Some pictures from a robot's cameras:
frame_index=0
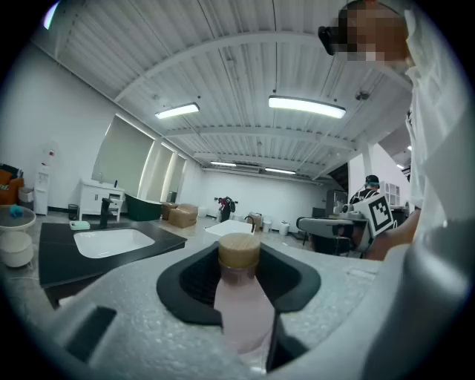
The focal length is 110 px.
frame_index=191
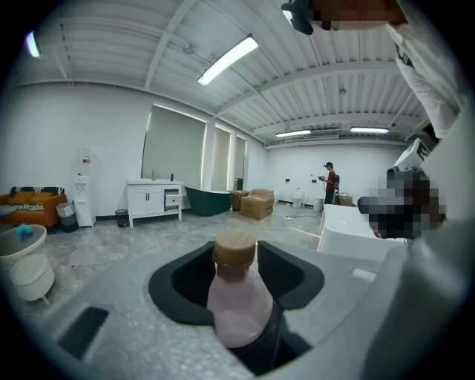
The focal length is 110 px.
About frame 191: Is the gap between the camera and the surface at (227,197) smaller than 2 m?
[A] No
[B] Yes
A
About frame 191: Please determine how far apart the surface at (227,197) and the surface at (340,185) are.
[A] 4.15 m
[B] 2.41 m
A
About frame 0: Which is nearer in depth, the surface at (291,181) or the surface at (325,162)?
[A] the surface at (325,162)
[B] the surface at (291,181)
A
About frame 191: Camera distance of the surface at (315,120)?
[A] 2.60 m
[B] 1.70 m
A
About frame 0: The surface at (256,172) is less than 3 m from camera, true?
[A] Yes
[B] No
B
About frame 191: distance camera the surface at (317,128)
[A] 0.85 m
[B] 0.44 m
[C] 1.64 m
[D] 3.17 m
D
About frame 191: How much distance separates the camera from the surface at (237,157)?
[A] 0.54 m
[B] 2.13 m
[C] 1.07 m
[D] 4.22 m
D
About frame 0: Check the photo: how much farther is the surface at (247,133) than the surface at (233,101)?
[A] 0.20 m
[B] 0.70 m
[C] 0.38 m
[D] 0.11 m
B
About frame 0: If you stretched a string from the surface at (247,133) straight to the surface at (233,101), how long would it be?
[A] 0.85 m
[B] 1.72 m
A
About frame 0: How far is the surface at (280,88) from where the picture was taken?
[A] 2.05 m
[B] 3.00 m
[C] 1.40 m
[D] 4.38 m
C
